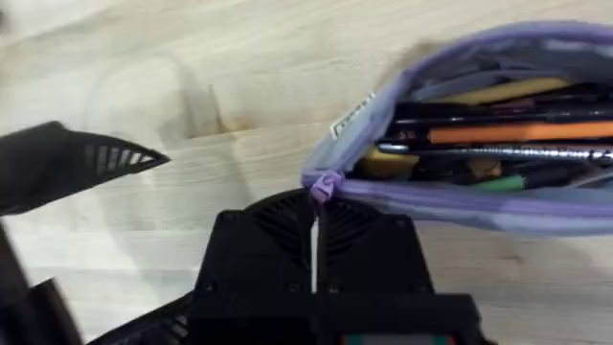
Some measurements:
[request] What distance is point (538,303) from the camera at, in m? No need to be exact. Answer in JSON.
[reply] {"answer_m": 0.26}
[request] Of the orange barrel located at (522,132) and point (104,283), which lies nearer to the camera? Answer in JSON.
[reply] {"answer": "orange barrel located at (522,132)"}
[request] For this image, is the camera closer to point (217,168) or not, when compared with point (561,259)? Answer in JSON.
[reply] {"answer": false}
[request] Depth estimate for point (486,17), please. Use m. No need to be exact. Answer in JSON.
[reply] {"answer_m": 0.23}
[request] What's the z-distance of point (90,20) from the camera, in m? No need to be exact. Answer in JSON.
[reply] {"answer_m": 0.36}
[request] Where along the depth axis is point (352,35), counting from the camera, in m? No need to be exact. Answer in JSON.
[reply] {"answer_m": 0.27}
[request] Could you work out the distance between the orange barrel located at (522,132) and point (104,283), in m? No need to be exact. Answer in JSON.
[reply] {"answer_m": 0.47}
